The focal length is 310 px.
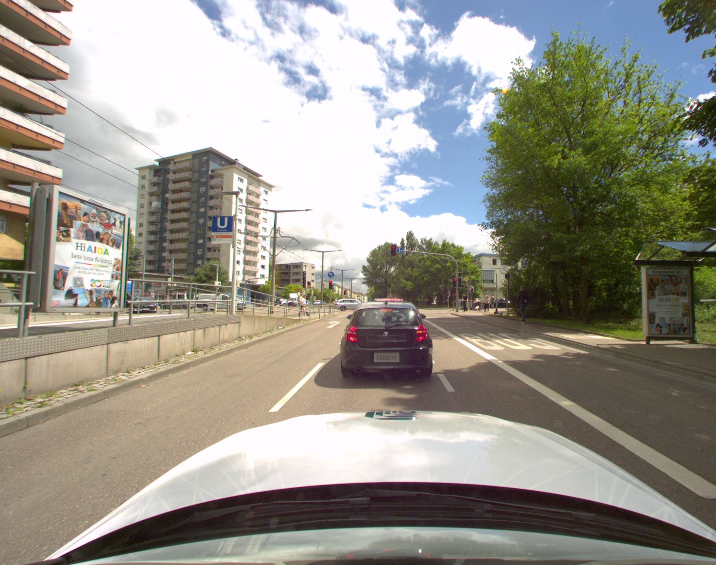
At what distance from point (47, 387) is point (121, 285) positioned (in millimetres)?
1918

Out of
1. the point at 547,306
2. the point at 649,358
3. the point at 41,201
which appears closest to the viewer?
the point at 41,201

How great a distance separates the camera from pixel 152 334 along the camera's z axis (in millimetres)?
6882

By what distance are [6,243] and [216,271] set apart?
132ft

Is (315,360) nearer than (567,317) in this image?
Yes

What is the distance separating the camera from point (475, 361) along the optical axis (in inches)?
267

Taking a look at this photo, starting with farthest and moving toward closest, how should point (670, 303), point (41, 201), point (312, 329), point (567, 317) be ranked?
point (567, 317), point (312, 329), point (670, 303), point (41, 201)

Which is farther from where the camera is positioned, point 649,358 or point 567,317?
point 567,317

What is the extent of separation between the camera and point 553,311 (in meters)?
19.0

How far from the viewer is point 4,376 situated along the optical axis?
442cm

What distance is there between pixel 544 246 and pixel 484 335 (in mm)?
5235

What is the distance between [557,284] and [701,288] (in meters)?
7.03

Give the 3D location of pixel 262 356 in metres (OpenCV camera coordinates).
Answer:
(-2.37, 1.87, 8.20)

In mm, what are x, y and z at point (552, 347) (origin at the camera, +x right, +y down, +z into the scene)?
(5612, 1844, 8485)

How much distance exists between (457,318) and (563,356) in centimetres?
1382

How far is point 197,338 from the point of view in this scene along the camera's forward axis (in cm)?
839

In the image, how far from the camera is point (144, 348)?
6.68 metres

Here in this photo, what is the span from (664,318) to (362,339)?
29.8 feet

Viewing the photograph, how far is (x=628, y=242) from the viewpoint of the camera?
44.6 ft

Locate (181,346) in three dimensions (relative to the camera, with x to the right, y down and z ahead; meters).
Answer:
(-4.12, 1.51, 7.80)

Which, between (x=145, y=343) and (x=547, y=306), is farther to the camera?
(x=547, y=306)

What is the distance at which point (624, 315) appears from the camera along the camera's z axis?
50.8 ft

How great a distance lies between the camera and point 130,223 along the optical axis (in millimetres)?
6468
